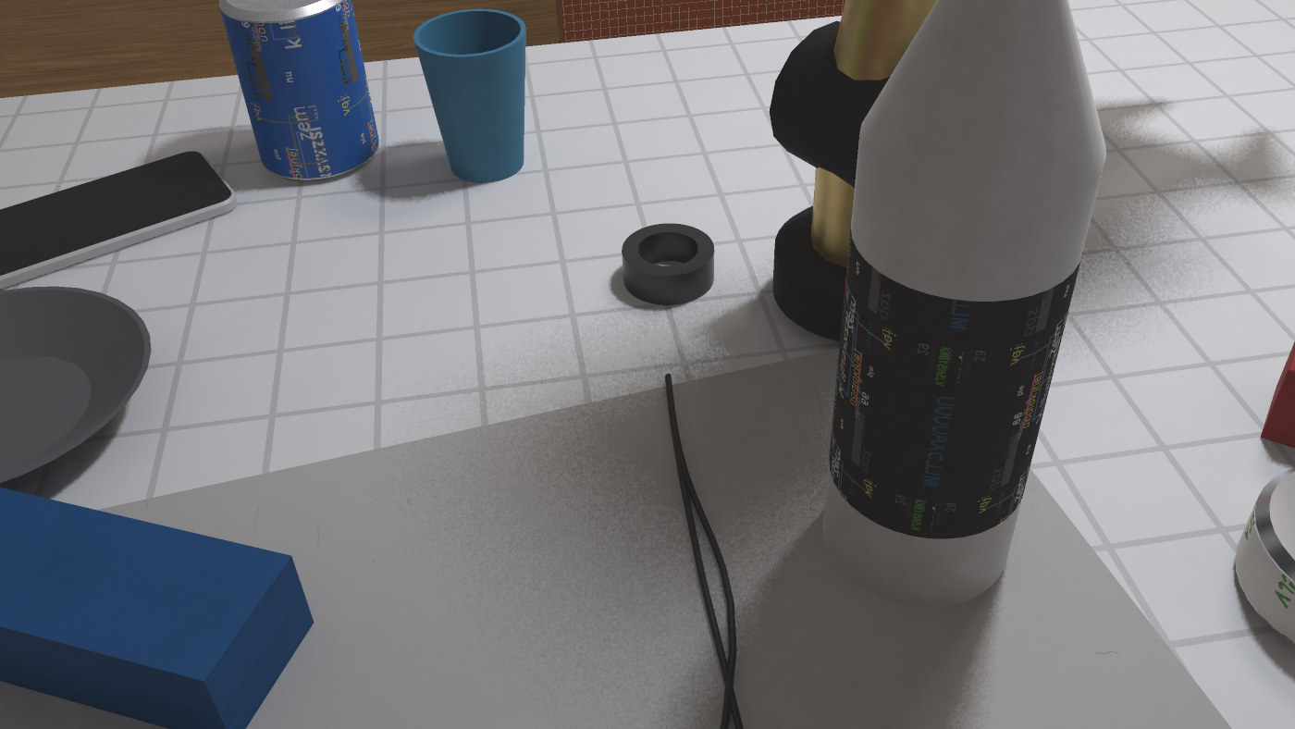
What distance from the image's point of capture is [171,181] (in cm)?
72.5

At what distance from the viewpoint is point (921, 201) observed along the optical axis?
357mm

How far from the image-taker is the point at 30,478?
54.2 cm

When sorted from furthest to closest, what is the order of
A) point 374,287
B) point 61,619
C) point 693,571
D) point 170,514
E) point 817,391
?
point 374,287
point 817,391
point 170,514
point 693,571
point 61,619

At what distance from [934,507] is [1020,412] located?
0.049 m

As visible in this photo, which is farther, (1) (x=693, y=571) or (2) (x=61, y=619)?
(1) (x=693, y=571)

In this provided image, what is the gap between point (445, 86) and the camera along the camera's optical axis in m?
0.682

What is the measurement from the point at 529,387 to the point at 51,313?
0.254 m

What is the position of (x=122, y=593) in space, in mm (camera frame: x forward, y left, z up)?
(434, 192, -84)

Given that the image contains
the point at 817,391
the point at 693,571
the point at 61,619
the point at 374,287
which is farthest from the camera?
the point at 374,287

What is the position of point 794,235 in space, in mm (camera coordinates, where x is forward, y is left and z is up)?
(608, -75, 66)

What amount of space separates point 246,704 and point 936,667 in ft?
0.836

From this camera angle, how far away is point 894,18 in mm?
509

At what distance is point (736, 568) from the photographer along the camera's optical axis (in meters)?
0.486

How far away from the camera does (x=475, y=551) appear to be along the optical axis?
19.56 inches

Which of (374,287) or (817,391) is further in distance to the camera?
(374,287)

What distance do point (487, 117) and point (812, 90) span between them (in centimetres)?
22.8

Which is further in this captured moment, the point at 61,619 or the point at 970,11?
the point at 61,619

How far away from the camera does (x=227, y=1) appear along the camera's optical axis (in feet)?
2.224

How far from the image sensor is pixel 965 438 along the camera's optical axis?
0.409m

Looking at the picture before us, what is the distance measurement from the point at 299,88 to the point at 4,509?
1.034 ft

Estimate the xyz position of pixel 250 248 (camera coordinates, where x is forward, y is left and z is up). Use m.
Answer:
(0.681, 0.227, 0.066)

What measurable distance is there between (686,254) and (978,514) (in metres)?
0.264
